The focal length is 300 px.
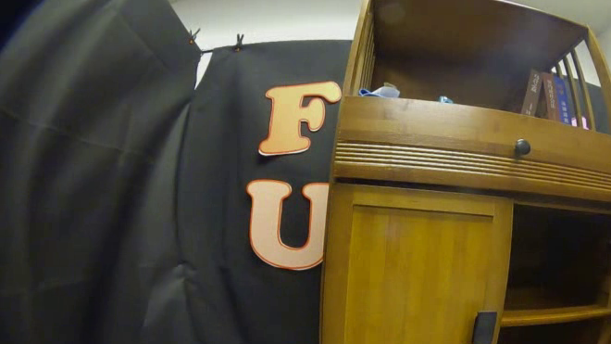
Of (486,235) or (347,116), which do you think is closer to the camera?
(486,235)

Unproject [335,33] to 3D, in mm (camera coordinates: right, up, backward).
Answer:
(91, 726, -1235)

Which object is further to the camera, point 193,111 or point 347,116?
point 193,111

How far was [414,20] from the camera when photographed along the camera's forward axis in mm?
713

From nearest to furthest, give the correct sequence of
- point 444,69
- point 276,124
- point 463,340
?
point 463,340
point 444,69
point 276,124

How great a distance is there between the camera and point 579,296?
38.0 cm

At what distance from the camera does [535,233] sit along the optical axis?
58.8 centimetres

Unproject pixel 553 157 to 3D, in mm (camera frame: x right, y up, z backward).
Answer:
(389, 47, -356)

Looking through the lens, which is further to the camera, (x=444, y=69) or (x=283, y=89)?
(x=283, y=89)

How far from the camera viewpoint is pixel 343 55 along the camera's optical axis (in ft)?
3.739

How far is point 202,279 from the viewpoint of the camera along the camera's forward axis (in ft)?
3.142

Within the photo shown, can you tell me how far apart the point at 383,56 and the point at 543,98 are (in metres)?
0.528

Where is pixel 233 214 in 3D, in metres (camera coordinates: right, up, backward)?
(-0.261, -0.161, -1.033)

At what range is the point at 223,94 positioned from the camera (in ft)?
3.808

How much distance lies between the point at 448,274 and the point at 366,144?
255mm

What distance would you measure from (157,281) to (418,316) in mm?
825

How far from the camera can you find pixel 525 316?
0.331 metres

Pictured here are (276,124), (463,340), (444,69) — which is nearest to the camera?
(463,340)

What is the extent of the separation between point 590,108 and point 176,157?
1.262 m

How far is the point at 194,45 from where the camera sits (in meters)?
1.149

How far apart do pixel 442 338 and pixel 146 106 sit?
107.0 centimetres

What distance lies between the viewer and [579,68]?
51.2 centimetres
